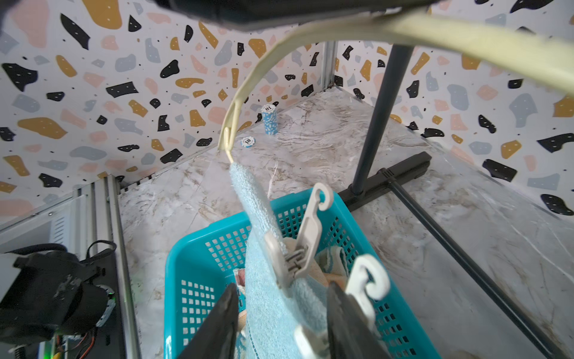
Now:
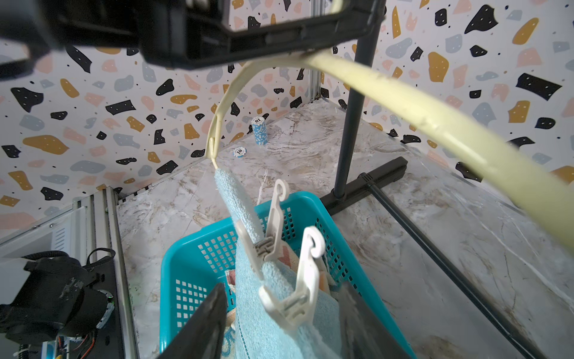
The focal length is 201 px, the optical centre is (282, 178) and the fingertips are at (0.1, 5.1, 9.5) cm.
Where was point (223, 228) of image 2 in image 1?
[233, 224]
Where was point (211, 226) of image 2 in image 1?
[221, 222]
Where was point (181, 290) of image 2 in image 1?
[187, 291]
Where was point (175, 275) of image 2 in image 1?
[180, 275]
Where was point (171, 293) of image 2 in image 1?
[176, 295]
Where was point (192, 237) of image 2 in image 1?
[199, 233]
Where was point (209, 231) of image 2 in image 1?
[217, 228]
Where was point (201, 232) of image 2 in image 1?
[209, 229]
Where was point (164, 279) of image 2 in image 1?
[169, 279]
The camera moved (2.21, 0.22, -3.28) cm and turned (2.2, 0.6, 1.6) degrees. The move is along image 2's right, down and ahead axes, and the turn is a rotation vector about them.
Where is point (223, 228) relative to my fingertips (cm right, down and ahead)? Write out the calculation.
Match in image 1: (233, 224)
Lens distortion: small
Without the rotation = (233, 224) rotated by (-2.2, -0.6, -1.6) degrees = (232, 234)
Parallax in x = 232 − 223 = 9 px, too small to triangulate
Depth by eye ≈ 32.6 cm
Right of the camera ≈ -9.6 cm
Down from the camera ≈ 7.5 cm
From the fingertips = (right, down, depth) − fingertips = (-9.6, 7.5, 32.6) − (0.1, 5.1, 9.5) = (-9.7, 2.4, 23.1) cm
Would the fingertips close on that exact spot? no
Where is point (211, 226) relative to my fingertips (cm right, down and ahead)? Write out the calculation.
Match in image 1: (221, 222)
Lens distortion: small
Without the rotation = (221, 222) rotated by (-2.2, -0.6, -1.6) degrees = (219, 232)
Parallax in x = 219 − 211 = 8 px, too small to triangulate
Depth by eye ≈ 32.9 cm
Right of the camera ≈ -11.6 cm
Down from the camera ≈ 7.3 cm
From the fingertips = (right, down, depth) − fingertips = (-11.6, 7.3, 32.9) − (0.1, 5.1, 9.5) = (-11.7, 2.2, 23.4) cm
Would the fingertips close on that exact spot? no
